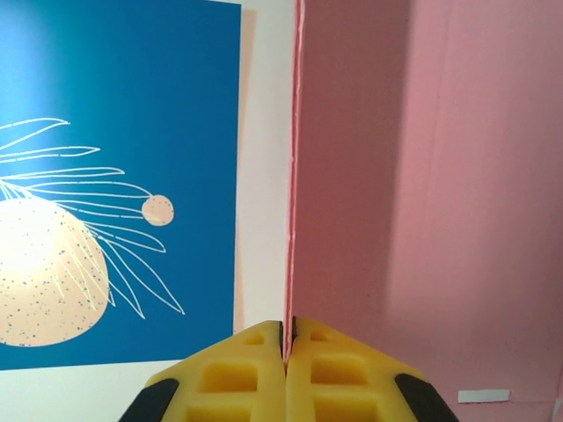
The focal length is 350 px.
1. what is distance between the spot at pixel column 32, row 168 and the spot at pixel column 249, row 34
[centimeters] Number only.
27.5
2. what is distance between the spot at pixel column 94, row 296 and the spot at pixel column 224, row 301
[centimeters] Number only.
15.1
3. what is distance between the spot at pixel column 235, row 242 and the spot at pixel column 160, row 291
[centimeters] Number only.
10.7
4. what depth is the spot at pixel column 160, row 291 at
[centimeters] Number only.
41.4
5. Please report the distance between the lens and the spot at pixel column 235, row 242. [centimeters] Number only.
41.8
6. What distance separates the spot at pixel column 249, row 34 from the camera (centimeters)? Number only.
37.7
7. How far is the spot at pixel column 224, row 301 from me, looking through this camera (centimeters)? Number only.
42.9
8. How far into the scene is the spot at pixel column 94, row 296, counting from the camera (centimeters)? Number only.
40.2
